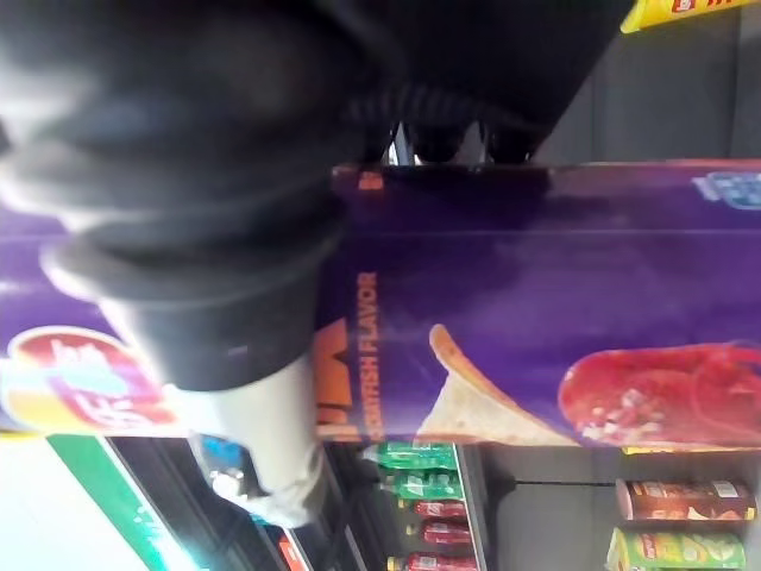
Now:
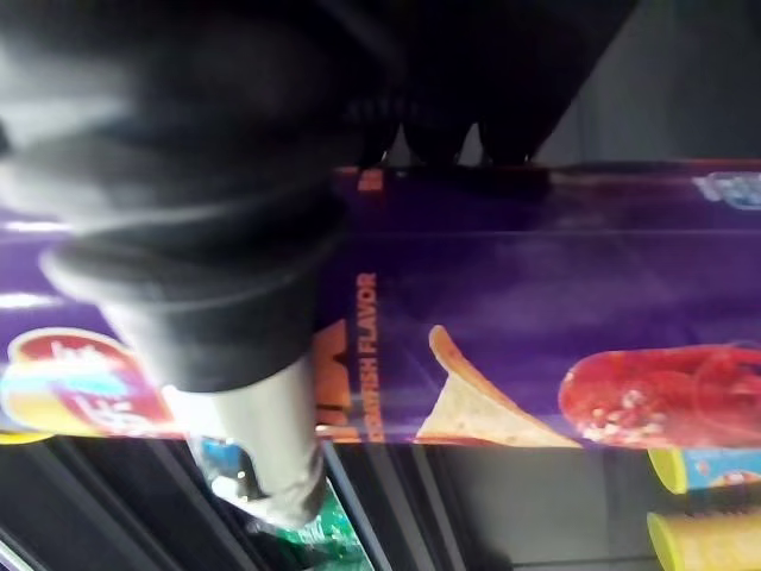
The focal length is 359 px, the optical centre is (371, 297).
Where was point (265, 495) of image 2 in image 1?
on the gripper
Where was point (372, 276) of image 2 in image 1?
moved
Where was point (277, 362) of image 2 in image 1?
on the gripper
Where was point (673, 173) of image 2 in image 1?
on the gripper
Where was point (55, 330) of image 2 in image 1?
moved
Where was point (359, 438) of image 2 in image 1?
on the gripper
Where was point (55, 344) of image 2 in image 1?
moved
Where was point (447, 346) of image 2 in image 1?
moved
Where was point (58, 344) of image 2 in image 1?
moved
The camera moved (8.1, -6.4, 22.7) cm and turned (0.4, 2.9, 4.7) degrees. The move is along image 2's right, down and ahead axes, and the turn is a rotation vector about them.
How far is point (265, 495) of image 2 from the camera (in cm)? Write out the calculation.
Match in image 1: it moves with the camera, so can't triangulate
Depth ≈ 7.7 cm
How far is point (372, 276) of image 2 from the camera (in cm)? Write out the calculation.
Match in image 1: it moved, so can't triangulate
Depth ≈ 7.2 cm
